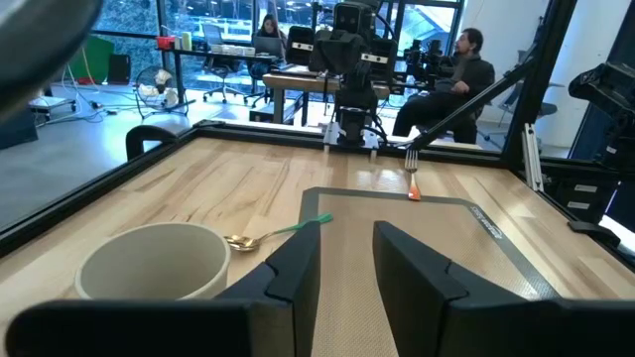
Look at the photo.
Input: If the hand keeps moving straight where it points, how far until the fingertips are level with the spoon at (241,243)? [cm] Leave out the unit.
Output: 24.6
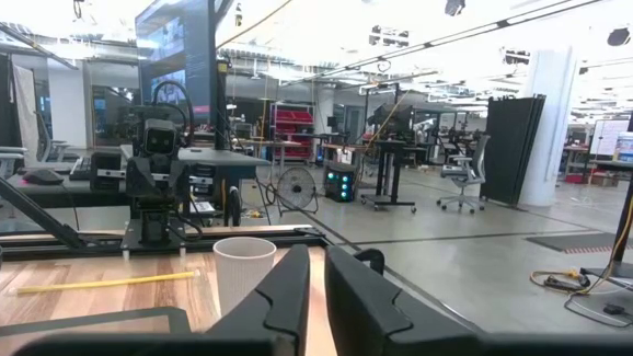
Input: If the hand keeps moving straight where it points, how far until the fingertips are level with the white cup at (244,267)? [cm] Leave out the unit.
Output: 27.7
